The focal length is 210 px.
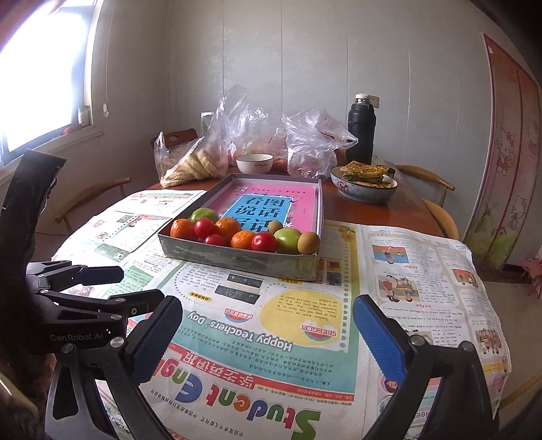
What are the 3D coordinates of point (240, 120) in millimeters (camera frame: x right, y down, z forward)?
(-91, -371, 585)

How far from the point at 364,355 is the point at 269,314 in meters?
0.108

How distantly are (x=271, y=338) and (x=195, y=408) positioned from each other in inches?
3.92

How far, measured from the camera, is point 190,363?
0.155 metres

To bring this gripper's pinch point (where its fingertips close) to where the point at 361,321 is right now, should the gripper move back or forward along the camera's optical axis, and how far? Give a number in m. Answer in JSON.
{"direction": "back", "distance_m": 0.030}

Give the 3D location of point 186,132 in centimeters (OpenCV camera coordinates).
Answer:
(-57.6, -72.9, 123.7)

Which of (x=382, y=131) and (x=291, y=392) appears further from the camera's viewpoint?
(x=382, y=131)

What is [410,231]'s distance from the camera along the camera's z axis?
33.7 centimetres

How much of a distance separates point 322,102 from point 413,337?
1300 millimetres

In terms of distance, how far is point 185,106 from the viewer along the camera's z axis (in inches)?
47.72

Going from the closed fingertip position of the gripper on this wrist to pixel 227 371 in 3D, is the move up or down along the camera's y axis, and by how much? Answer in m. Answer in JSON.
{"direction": "down", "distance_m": 0.082}

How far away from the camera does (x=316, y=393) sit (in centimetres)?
13.4

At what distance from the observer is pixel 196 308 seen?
8.38 inches

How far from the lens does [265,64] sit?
3.153 ft

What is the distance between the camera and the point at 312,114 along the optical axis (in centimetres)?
54.6

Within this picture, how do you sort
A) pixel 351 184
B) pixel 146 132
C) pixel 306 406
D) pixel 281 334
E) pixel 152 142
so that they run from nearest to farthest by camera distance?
pixel 306 406 → pixel 281 334 → pixel 351 184 → pixel 152 142 → pixel 146 132

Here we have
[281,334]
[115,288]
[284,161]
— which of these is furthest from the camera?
[284,161]

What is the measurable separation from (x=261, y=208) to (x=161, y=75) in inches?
60.01

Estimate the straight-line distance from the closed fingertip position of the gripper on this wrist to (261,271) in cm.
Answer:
12.8

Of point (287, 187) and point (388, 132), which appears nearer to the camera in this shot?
point (287, 187)

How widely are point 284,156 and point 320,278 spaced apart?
50.7 cm

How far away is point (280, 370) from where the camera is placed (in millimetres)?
155

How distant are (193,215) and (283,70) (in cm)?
119.3

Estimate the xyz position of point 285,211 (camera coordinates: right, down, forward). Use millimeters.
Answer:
(32, -49, 393)

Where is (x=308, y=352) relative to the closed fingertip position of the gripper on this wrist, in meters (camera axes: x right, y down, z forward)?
(0.035, 0.071, 0.041)

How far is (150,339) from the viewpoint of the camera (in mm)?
71

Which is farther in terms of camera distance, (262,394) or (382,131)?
(382,131)
